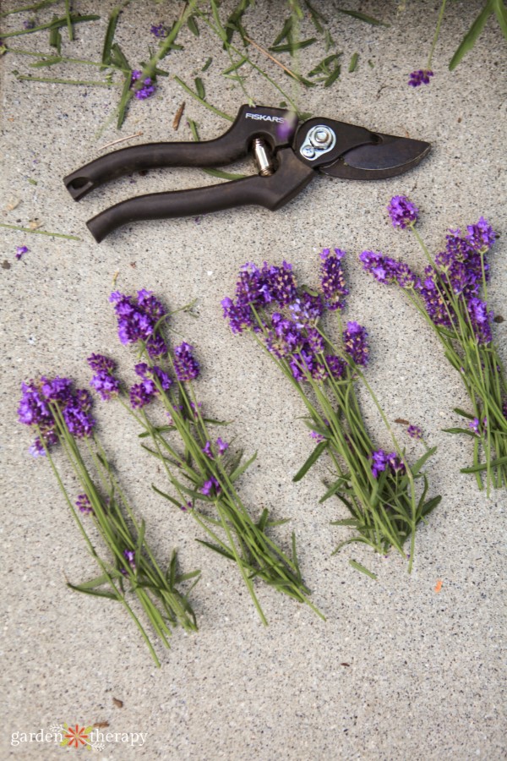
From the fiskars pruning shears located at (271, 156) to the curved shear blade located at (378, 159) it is 2.4 inches.
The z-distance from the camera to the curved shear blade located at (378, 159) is 18.0 inches.
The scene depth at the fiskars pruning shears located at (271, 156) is 17.9 inches.
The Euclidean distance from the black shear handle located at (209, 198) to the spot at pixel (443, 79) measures 6.3 inches.
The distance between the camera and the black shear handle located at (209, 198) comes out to 17.6 inches.
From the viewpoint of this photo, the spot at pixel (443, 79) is 18.9 inches away.
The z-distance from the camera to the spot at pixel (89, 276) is 18.6 inches.
